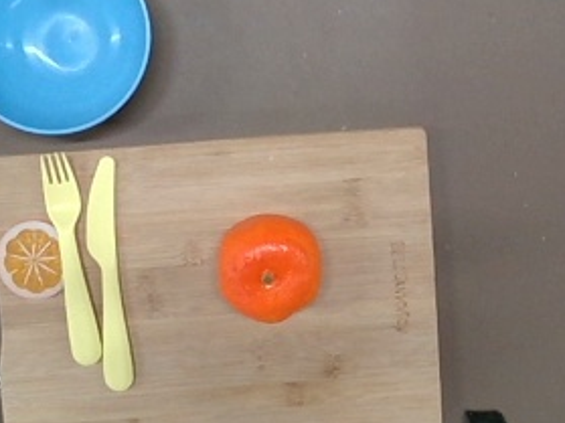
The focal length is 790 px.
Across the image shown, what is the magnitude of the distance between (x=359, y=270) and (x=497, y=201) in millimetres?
118

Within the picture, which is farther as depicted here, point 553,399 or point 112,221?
point 553,399

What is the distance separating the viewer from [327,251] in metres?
0.588

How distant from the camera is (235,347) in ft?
1.959

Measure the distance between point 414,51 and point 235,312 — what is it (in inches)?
9.30

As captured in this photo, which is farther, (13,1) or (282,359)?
(282,359)

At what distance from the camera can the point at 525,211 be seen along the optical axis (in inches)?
23.68

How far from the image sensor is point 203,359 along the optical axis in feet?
1.962

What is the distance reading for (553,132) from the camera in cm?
59.3

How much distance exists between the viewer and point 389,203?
1.916ft

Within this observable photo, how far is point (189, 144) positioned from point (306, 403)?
0.699 feet

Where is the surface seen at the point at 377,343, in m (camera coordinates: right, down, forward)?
(0.071, 0.097, 0.599)

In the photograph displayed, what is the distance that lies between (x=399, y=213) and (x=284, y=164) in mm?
93

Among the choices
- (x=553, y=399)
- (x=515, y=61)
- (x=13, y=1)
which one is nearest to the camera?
(x=13, y=1)

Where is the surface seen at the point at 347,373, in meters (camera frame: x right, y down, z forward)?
(0.048, 0.120, 0.602)

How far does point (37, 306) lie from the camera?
588 mm

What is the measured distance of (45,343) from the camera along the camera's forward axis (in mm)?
593

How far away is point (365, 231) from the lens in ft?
1.924

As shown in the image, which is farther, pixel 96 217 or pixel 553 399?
pixel 553 399

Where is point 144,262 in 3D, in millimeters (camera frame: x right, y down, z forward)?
(-102, 36, 586)

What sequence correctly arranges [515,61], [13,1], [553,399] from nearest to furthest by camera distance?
1. [13,1]
2. [515,61]
3. [553,399]

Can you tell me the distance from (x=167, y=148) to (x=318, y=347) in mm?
186

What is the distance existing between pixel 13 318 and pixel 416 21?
37.3 cm
